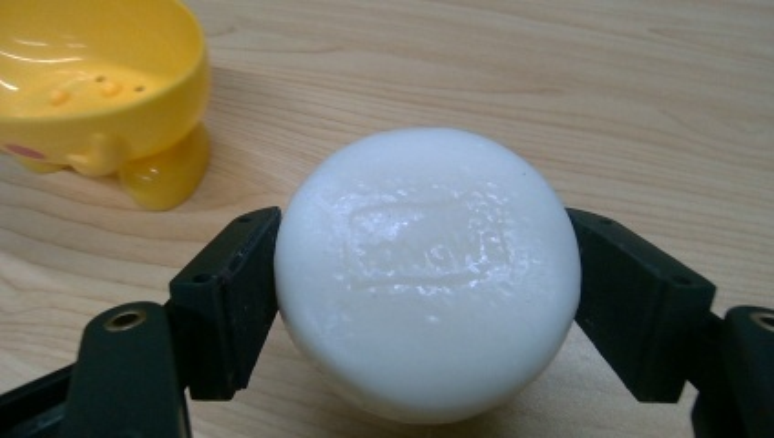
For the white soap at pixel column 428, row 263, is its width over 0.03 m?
Yes
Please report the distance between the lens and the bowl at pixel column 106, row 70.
About 0.17 m
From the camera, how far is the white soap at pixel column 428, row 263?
About 0.07 m
